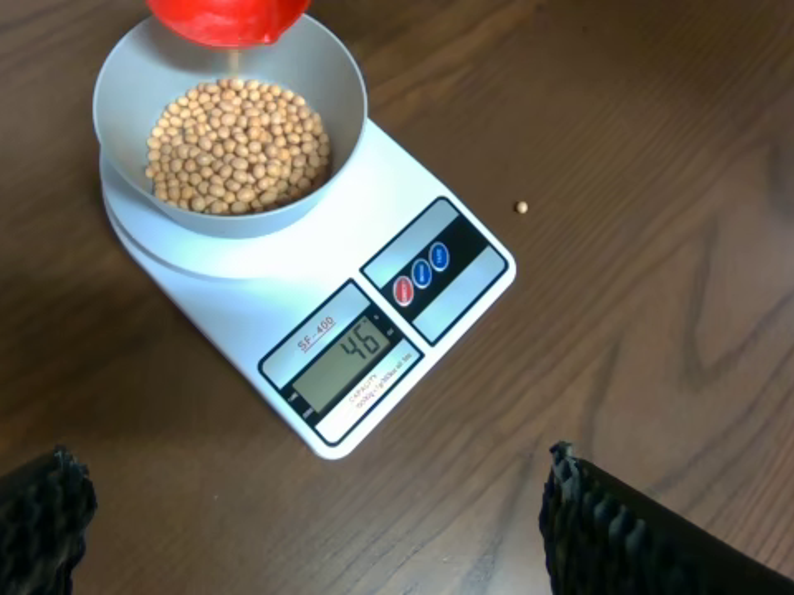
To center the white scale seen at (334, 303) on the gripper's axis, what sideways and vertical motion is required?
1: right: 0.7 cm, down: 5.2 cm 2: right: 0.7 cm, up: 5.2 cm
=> 1: right: 0.7 cm, down: 5.2 cm
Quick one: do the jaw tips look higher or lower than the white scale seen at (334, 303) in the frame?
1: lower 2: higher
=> 1: lower
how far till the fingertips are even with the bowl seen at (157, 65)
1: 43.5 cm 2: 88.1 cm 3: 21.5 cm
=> 3: 21.5 cm
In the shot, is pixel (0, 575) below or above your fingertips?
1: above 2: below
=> 2: below
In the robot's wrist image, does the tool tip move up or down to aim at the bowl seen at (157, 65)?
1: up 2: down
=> 1: up
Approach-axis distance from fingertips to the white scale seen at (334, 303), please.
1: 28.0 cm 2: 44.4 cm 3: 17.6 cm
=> 3: 17.6 cm
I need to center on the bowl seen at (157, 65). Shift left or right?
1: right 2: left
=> 2: left
